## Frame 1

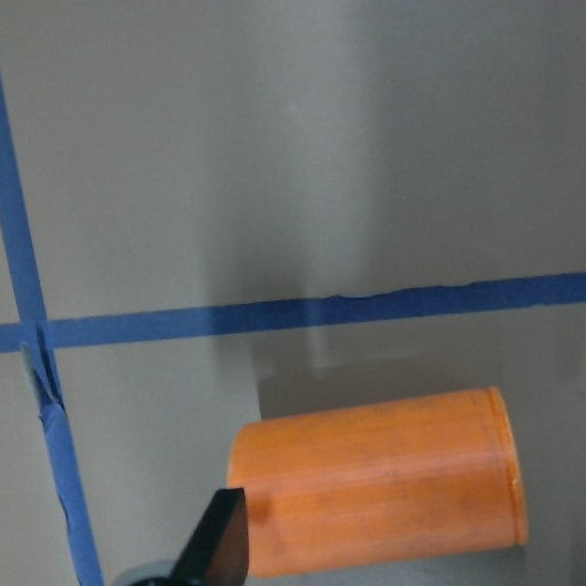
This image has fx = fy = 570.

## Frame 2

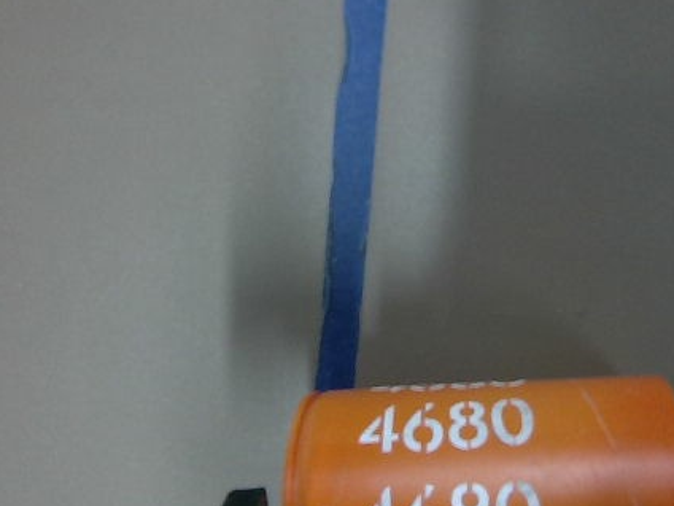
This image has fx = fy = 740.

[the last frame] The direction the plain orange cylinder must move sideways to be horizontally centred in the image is left.
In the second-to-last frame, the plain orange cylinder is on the right.
